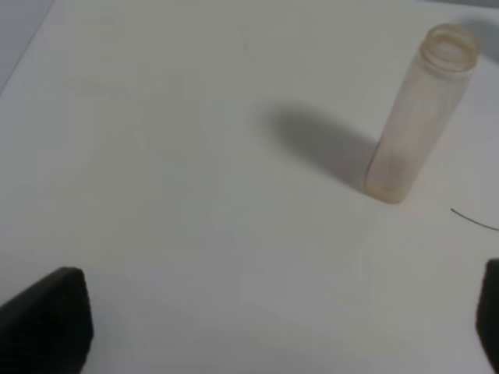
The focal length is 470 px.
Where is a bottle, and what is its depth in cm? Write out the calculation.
Pixel: (430, 93)
Opposite edges: (394, 102), (445, 124)
Size in the image = sqrt((445 - 394)^2 + (124 - 102)^2) = 56 px
Real size ≈ 3.9 cm
Distance from the camera = focal length * real size / size in the image = 470 * 3.9 / 56 = 32.7 cm
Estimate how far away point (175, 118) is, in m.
0.464
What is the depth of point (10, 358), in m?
0.095
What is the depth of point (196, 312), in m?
0.367
